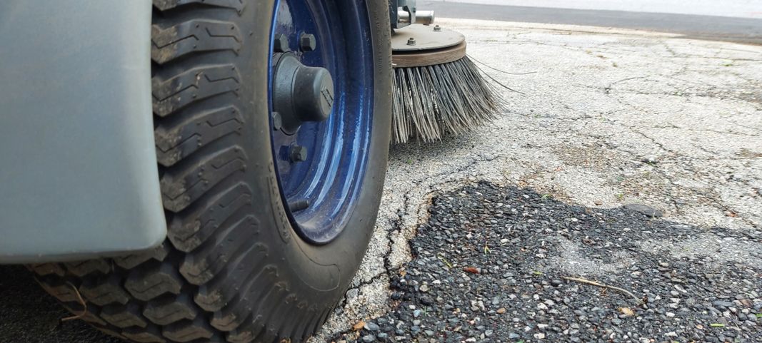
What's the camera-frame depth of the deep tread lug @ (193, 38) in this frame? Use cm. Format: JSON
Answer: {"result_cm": 88.0}
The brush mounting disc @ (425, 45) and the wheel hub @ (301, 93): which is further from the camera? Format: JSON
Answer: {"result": "brush mounting disc"}
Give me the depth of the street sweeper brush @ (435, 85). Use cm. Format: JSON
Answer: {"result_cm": 174.4}
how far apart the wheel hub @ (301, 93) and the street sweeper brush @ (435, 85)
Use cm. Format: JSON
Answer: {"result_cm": 67.0}
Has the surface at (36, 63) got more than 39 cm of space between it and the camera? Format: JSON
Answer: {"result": true}
